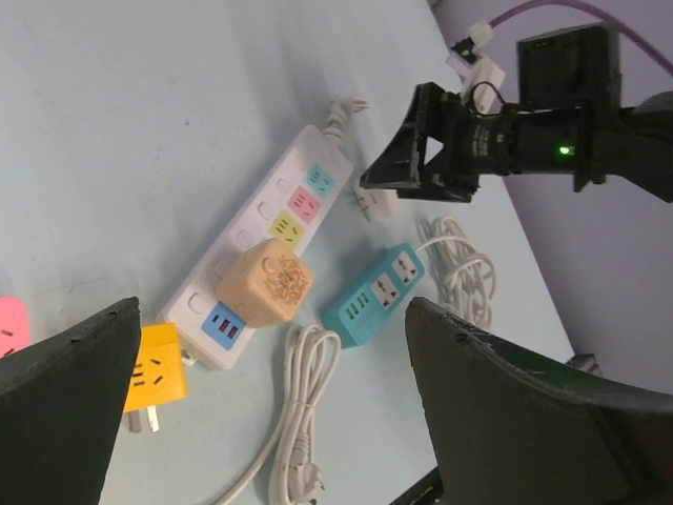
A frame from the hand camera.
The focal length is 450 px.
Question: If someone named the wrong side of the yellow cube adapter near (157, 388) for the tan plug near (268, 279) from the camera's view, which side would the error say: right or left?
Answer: left

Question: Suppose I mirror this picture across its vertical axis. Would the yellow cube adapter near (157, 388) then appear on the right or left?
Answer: right

